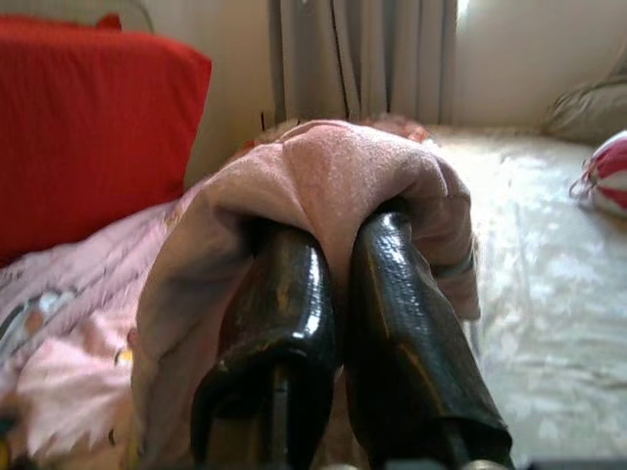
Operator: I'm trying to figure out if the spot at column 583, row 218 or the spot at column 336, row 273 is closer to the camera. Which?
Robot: the spot at column 336, row 273
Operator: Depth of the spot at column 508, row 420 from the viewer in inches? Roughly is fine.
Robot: around 19 inches
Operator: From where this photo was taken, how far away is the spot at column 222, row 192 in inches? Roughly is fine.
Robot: around 3 inches
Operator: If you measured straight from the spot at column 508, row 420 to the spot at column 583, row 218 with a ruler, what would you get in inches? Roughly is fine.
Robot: around 25 inches
